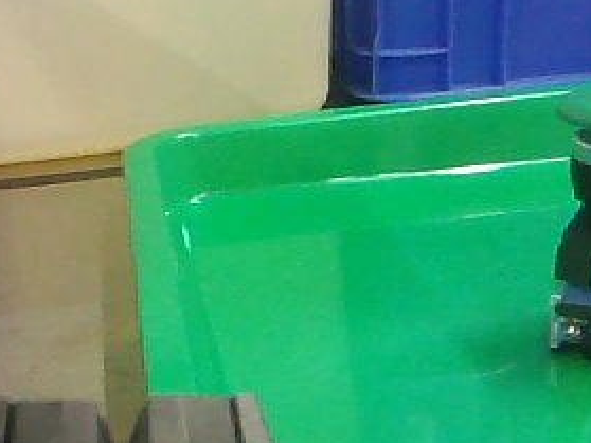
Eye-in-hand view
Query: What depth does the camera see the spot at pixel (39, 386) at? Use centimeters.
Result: Estimated at 32.1 centimeters.
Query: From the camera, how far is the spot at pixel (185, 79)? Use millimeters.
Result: 531 millimeters, roughly.
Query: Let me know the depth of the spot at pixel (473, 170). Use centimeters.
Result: Roughly 48.6 centimeters.
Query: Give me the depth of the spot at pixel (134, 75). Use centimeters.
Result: About 52.4 centimeters from the camera.
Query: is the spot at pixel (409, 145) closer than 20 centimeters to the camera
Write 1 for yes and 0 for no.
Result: 0
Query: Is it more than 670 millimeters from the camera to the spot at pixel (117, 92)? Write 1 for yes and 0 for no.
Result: 0
